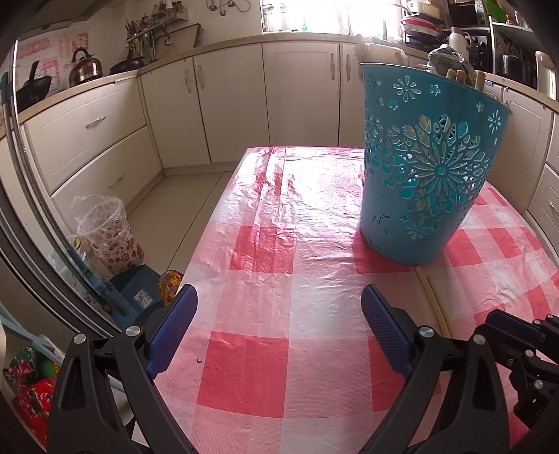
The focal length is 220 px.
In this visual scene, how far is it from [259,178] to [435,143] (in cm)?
22.8

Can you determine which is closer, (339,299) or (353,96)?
(339,299)

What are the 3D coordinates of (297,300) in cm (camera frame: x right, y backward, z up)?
(1.5, -15.5, -5.5)

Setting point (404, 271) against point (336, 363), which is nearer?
point (336, 363)

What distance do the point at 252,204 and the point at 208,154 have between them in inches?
43.46

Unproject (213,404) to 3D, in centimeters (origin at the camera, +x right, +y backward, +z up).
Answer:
(-3.9, -9.4, -10.9)

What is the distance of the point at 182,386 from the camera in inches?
3.94

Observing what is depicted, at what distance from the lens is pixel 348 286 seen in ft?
0.531

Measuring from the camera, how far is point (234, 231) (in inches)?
8.35

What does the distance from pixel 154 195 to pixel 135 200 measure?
5.31 inches

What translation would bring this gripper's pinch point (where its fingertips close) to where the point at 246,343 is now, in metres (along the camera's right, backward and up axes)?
(-0.021, 0.002, -0.044)

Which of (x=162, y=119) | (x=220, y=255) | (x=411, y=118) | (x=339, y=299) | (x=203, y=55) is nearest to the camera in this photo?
(x=411, y=118)

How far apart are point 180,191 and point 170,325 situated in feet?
4.031

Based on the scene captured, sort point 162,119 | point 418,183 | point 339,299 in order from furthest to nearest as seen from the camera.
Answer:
1. point 162,119
2. point 339,299
3. point 418,183

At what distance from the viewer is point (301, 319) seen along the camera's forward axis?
5.63 inches

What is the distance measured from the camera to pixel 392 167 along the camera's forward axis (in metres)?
0.132

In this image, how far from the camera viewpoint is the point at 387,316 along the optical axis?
8.0 cm

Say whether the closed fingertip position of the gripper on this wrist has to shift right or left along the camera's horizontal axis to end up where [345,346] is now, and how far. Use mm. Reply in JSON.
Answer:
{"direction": "right", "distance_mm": 46}

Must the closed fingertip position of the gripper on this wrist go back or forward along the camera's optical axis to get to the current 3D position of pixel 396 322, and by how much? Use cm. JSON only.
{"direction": "back", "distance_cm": 5.7}

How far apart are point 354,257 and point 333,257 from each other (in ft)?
0.062

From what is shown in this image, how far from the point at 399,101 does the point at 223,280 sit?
0.183 m

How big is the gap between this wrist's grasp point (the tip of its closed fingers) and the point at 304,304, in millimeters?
37

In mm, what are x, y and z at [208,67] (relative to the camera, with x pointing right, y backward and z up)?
(-359, -841, 819)

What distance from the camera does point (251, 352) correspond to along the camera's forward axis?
0.124 meters

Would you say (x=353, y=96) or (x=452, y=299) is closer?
(x=452, y=299)

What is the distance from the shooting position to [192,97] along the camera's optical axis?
0.955 metres

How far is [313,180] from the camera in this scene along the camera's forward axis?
11.20 inches
